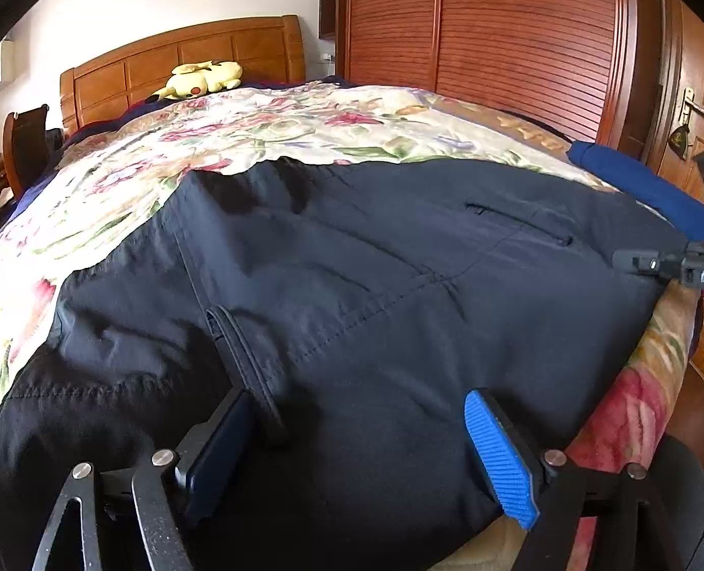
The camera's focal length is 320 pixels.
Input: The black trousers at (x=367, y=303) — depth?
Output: 146 mm.
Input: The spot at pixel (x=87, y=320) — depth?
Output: 143 mm.
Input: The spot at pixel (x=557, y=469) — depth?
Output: 56 mm.
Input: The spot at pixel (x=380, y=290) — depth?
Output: 154 mm.
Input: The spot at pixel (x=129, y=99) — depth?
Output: 1148 mm.
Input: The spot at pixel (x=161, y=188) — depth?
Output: 396 mm.
